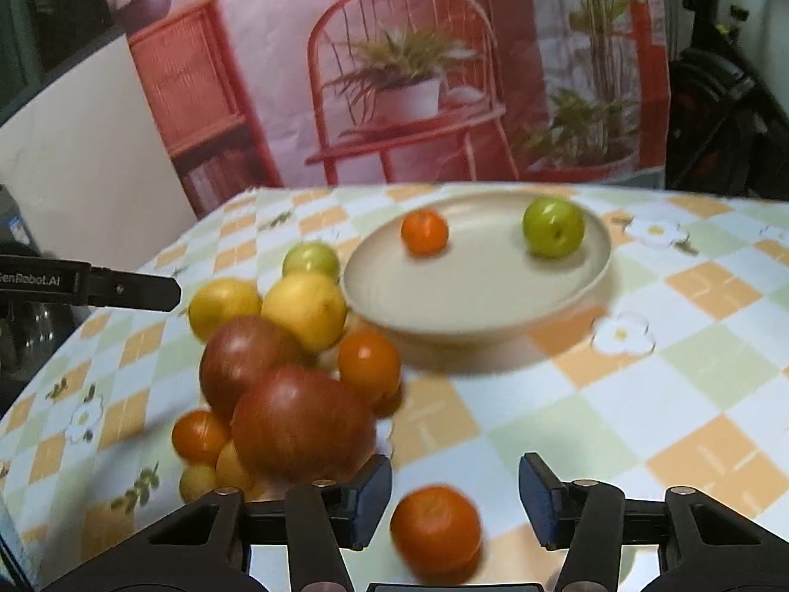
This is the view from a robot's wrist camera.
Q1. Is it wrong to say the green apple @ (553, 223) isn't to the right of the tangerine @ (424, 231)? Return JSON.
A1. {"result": "yes"}

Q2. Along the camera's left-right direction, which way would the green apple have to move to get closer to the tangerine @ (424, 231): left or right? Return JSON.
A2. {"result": "left"}

